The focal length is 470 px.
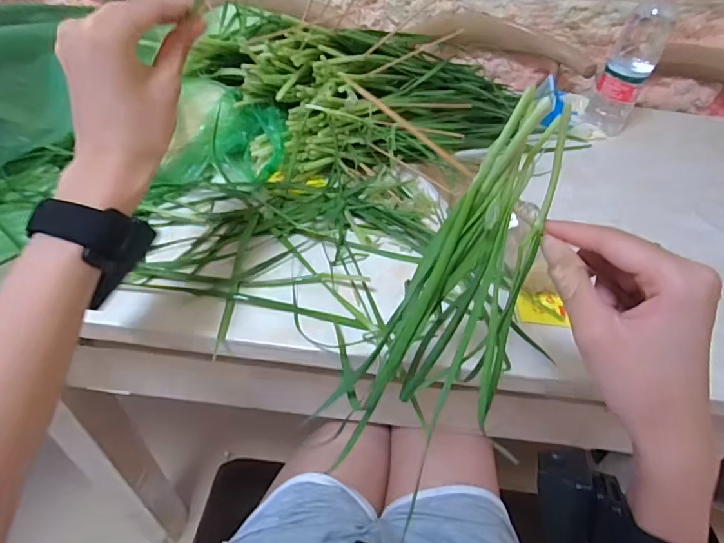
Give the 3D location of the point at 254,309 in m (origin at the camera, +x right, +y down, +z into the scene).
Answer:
(-0.095, 0.033, 0.430)

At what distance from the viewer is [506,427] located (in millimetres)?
535

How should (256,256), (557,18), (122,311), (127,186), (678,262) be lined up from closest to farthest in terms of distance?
(678,262) < (127,186) < (122,311) < (256,256) < (557,18)

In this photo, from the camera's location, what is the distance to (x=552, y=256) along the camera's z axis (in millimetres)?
245

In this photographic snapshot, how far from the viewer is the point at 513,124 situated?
0.748 feet

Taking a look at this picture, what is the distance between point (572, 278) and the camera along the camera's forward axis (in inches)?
9.26

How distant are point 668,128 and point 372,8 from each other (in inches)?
34.67

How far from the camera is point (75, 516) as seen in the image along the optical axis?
0.921 m

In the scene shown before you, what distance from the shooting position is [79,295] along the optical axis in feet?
0.933

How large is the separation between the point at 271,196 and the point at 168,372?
0.225 m

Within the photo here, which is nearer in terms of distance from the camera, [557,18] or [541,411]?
[541,411]

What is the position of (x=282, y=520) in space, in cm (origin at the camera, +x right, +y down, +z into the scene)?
(-7.7, 24.5, 48.0)

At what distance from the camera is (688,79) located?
127.4 centimetres

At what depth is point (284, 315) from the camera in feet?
1.396

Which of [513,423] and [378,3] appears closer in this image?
[513,423]

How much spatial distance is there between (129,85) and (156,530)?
0.976 meters

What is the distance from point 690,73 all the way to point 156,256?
1.522 m

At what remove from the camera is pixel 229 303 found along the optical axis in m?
0.431

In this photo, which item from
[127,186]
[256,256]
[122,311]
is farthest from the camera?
[256,256]

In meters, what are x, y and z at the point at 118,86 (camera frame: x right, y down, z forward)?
(-0.142, -0.109, 0.280)

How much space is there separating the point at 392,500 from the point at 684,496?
0.400 metres

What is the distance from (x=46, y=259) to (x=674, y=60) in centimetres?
162.7
